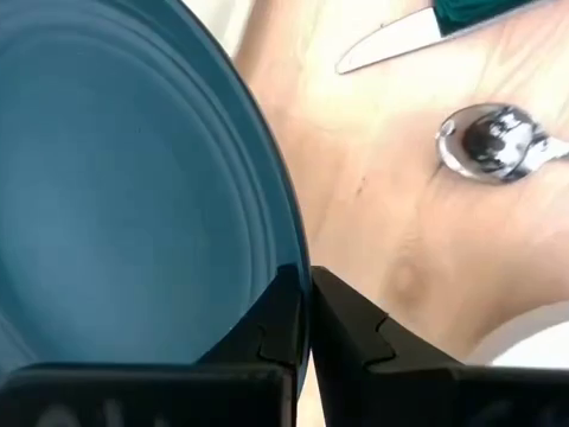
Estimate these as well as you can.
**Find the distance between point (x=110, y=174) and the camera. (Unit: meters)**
roughly 0.142 meters

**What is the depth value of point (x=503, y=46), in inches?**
roughly 8.7 inches

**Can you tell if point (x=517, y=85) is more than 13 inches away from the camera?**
nope

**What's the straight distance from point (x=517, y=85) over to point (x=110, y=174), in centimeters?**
roughly 21.6 centimeters

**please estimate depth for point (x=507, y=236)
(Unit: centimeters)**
roughly 22.6 centimeters

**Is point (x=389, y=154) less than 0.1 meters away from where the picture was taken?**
nope

